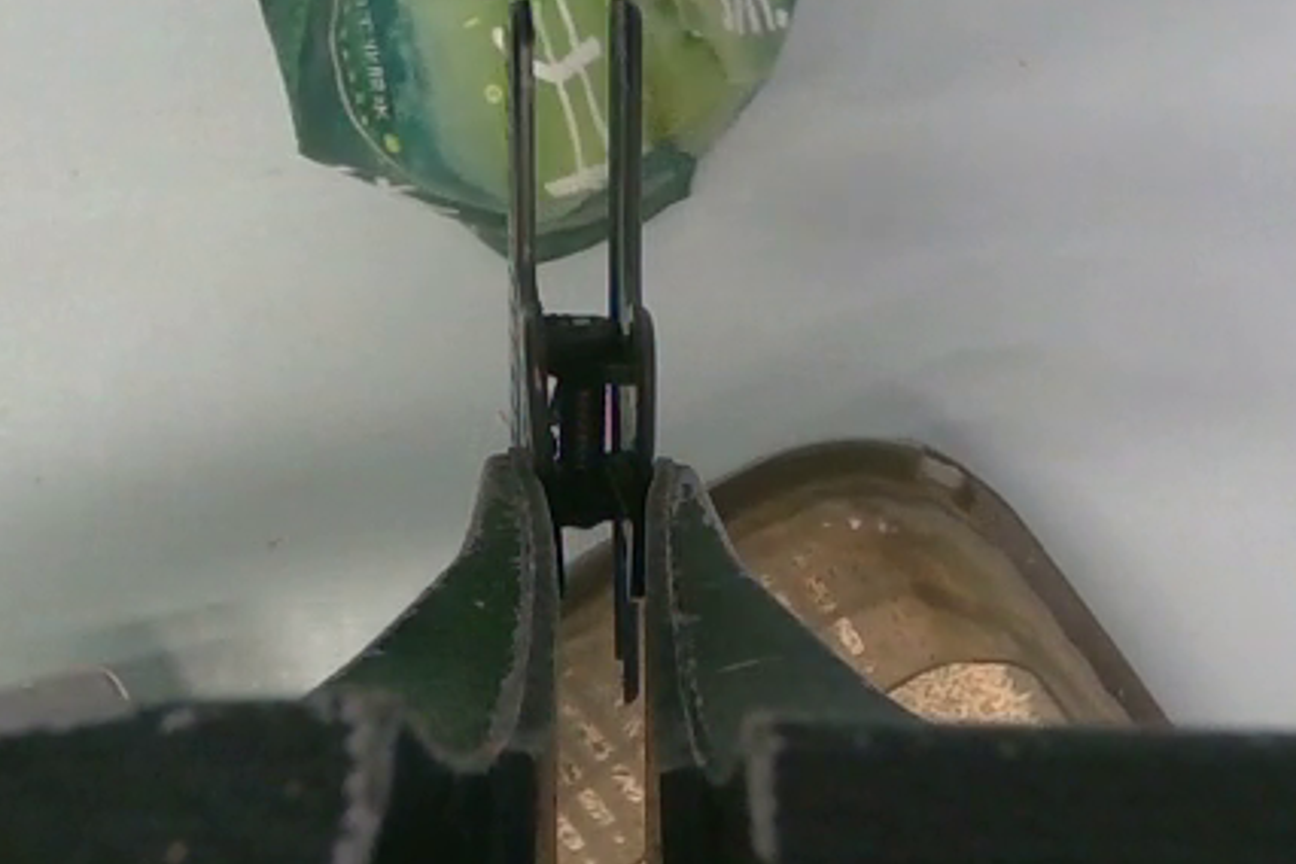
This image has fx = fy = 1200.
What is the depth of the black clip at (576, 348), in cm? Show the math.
Real size ≈ 1.7 cm
Edges: (515, 350), (652, 347)
Size in the image = √((652 - 515)² + (350 - 347)²) = 137 px
Distance from the camera = focal length × real size / size in the image = 1200 × 1.7 / 137 = 14.9 cm
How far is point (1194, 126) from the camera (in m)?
0.406
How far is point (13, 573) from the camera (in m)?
0.357
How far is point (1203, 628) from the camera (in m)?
0.412
